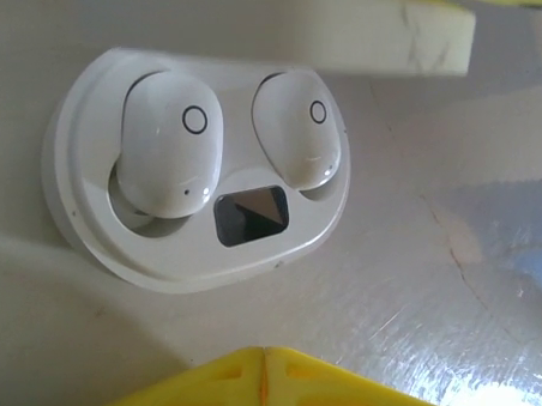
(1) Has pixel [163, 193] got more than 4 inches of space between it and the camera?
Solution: No.
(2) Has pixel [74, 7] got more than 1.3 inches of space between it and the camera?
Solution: Yes.
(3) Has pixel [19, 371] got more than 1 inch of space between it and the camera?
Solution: Yes.
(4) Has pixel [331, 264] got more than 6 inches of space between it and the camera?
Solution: No.
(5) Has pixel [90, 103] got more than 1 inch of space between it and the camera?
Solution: Yes.
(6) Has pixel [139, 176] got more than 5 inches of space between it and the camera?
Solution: No.
